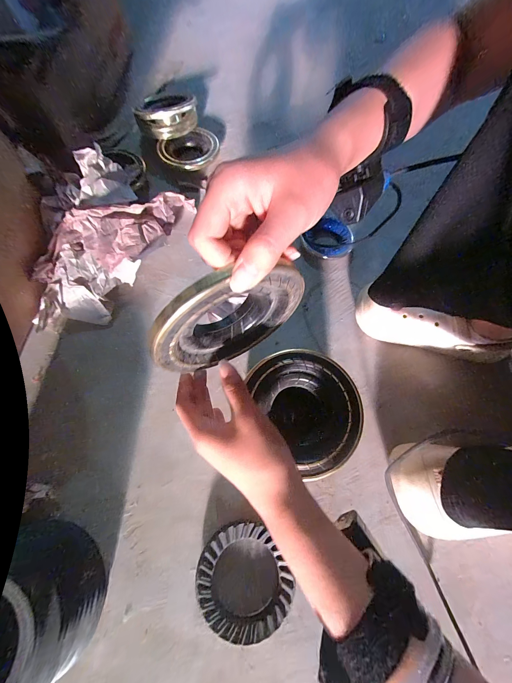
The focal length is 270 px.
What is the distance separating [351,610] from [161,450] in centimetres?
30.0

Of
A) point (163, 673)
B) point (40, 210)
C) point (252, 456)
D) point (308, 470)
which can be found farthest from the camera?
point (40, 210)

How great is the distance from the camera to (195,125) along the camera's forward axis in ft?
1.84

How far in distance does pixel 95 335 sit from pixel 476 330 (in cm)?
57.3

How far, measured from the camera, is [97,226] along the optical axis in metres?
0.40

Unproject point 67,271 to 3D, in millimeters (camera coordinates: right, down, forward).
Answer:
(-296, -109, 420)

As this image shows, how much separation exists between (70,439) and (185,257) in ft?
1.11

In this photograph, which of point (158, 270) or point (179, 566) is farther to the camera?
point (158, 270)

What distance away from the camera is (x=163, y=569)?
12.88 inches

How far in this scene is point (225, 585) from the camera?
1.027ft

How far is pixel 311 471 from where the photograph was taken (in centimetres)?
25.9

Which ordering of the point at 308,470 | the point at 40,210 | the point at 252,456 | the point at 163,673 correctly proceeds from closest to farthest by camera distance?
the point at 252,456, the point at 308,470, the point at 163,673, the point at 40,210

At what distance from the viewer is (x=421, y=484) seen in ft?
1.05

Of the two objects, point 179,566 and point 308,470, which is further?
point 179,566

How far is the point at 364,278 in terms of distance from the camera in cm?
50.2

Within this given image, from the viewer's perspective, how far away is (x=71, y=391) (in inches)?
15.64

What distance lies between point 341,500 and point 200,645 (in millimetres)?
228

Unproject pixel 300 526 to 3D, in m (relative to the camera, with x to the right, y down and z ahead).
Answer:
(0.027, 0.112, 0.163)

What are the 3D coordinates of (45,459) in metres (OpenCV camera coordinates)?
(-0.278, 0.157, 0.355)

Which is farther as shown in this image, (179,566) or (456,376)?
(456,376)

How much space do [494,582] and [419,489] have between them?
0.528 ft

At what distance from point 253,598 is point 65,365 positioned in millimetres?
406

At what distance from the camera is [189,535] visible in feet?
1.12
